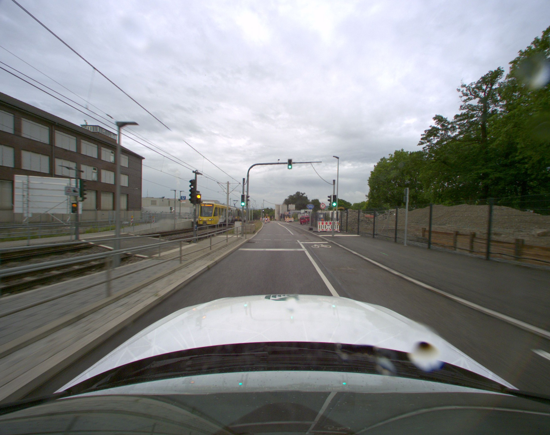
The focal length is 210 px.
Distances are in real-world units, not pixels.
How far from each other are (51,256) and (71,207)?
501 inches

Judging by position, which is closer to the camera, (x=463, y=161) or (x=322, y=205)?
(x=322, y=205)

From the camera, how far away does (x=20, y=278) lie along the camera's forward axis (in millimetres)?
5831

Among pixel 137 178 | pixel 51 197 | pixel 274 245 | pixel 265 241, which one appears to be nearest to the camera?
pixel 274 245

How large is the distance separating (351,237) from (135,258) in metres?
12.8

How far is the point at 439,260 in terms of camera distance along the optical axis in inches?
267

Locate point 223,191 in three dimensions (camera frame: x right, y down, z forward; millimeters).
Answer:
(-9258, -4073, 34349)

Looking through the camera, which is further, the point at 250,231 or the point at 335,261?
the point at 250,231

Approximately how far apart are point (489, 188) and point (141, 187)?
71.1 meters

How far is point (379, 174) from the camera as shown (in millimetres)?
72368

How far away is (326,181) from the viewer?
1694 centimetres

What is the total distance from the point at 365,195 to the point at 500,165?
50414 mm

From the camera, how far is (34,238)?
500 inches

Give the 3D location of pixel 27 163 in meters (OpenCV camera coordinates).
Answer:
(-35.30, -7.25, 28.85)

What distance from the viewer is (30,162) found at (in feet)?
95.8

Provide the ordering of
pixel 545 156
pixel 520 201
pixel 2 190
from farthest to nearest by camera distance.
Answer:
pixel 520 201
pixel 2 190
pixel 545 156

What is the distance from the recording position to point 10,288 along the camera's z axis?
4900 millimetres

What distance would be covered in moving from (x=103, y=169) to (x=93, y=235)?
35407 millimetres

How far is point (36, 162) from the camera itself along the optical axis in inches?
1180

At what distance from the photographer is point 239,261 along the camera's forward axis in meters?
7.12

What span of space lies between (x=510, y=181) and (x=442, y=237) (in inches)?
1249

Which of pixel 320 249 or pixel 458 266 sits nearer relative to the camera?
pixel 458 266

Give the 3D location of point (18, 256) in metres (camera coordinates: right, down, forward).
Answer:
(-10.31, 1.57, 8.15)
